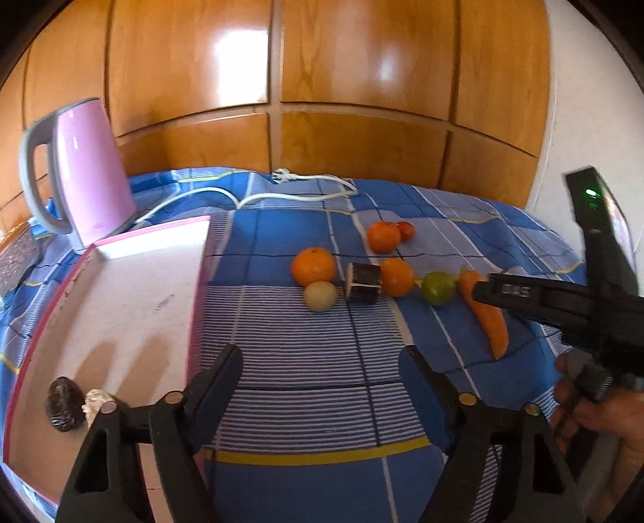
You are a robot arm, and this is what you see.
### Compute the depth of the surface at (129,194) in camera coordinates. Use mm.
Somewhere near 304mm.

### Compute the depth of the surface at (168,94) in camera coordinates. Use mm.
Somewhere near 315mm.

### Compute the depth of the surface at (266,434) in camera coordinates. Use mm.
Somewhere near 120mm.

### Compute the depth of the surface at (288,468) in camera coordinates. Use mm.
Somewhere near 105mm.

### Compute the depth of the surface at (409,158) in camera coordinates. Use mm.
Somewhere near 474mm.

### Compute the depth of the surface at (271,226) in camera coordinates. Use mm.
Somewhere near 305mm.

